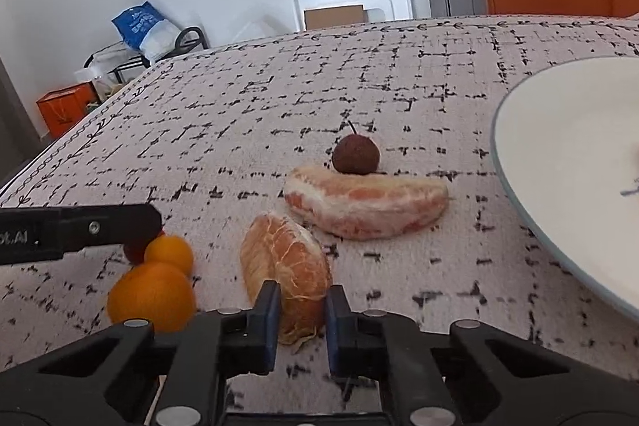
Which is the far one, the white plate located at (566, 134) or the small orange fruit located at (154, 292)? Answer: the white plate
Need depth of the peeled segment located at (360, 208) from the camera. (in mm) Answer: about 194 millimetres
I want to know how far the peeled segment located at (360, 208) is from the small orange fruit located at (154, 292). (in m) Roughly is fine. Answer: about 0.10 metres
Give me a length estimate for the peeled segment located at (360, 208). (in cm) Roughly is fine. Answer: about 8 centimetres
